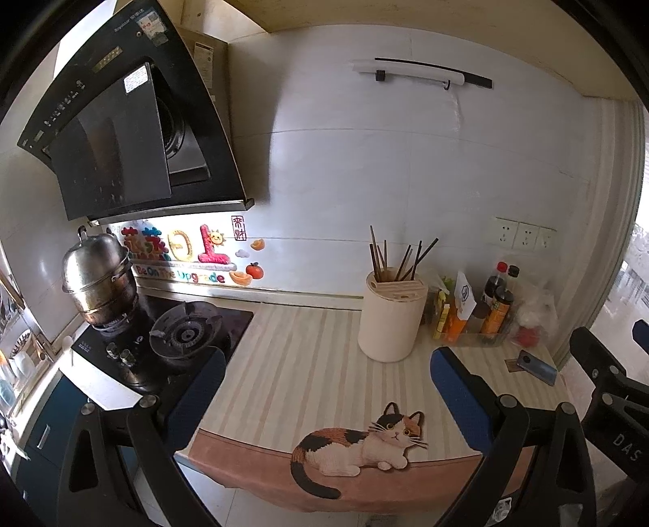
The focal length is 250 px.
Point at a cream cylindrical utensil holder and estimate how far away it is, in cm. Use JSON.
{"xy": [393, 306], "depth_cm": 47.1}
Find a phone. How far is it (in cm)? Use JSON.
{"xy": [526, 361], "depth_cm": 48.9}
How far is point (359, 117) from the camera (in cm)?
46.2
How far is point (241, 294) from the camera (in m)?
0.76
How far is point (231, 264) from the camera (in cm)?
72.1
